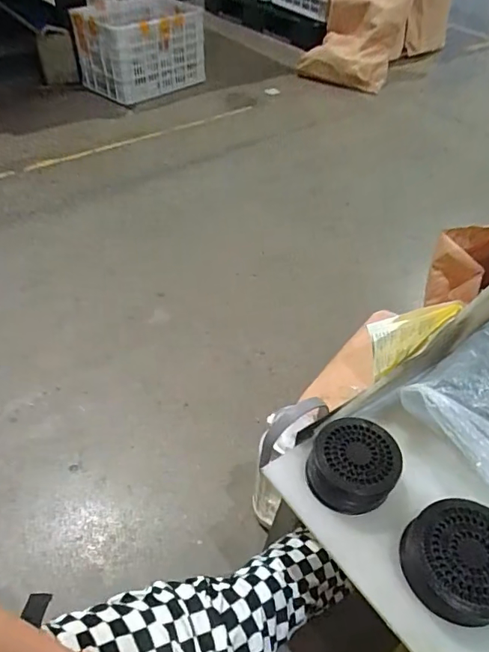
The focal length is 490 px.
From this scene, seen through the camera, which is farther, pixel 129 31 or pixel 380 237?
pixel 129 31

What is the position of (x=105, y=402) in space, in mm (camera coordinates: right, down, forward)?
(-323, 180, 1129)

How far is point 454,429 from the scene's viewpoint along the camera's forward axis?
54.5 cm

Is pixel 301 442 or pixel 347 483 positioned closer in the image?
pixel 347 483

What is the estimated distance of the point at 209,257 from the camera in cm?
154.8

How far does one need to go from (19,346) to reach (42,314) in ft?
0.452

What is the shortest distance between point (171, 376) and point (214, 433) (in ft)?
0.623

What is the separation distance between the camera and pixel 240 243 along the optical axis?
63.93 inches

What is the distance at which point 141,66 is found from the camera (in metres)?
2.233

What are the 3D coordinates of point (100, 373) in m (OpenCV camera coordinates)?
(-0.349, 0.118, 1.189)

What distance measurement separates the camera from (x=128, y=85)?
2313mm

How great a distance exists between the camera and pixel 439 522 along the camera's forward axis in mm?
497

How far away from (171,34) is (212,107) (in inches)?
13.41

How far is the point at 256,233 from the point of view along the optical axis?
1.646m

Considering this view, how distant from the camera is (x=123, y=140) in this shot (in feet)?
6.426

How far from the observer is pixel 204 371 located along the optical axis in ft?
3.924

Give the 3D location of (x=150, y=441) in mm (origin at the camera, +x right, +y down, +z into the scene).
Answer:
(-207, 256, 1061)

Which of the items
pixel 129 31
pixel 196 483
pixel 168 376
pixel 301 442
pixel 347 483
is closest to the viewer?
pixel 347 483

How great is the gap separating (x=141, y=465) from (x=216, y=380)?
0.893ft

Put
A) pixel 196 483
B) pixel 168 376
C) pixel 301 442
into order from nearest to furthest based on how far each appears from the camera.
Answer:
pixel 301 442 < pixel 196 483 < pixel 168 376

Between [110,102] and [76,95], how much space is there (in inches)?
8.33

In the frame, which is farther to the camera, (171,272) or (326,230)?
(326,230)

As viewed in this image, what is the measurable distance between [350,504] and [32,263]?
128.8cm
